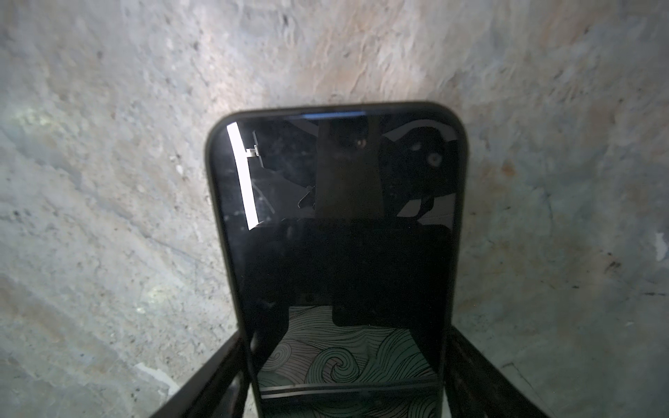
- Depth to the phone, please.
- I'd estimate 8.7 centimeters.
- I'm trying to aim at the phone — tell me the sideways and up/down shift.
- That's 0.3 centimeters to the right and 0.1 centimeters down.
